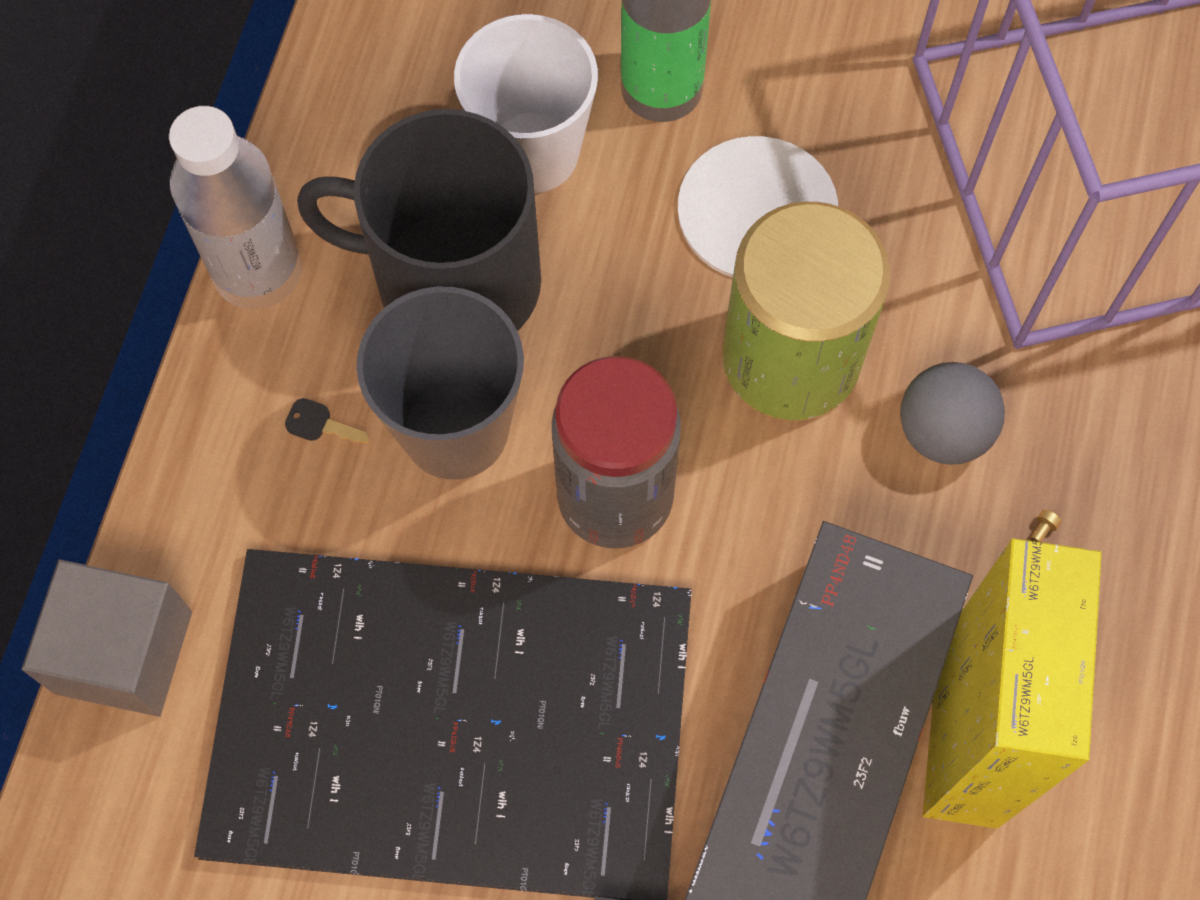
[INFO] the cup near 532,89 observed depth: 98.0 cm
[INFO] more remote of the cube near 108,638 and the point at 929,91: the point at 929,91
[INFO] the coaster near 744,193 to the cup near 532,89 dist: 13.0 cm
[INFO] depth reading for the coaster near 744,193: 97.8 cm
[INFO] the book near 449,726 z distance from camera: 86.9 cm
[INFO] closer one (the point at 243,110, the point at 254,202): the point at 254,202
